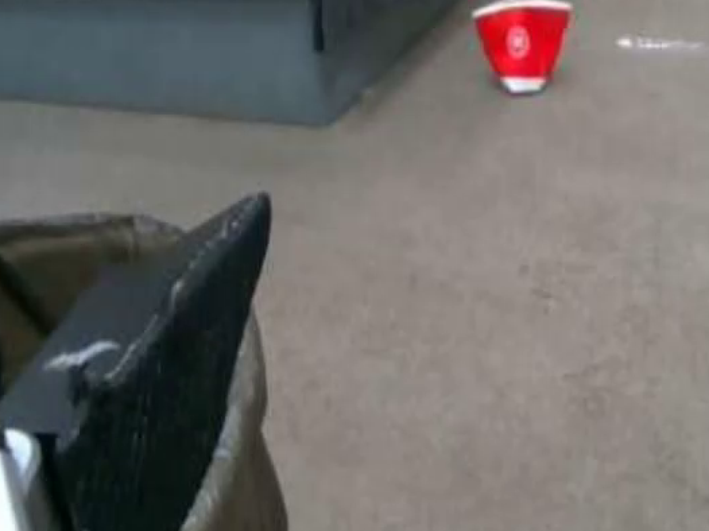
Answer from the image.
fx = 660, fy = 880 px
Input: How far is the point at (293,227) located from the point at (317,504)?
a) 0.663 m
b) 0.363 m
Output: b)
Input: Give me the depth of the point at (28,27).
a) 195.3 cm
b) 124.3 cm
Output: b)
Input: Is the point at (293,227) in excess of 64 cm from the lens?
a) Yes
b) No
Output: a)
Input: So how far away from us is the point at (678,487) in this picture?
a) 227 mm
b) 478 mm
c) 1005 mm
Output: b)
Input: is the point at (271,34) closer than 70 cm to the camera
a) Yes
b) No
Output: b)
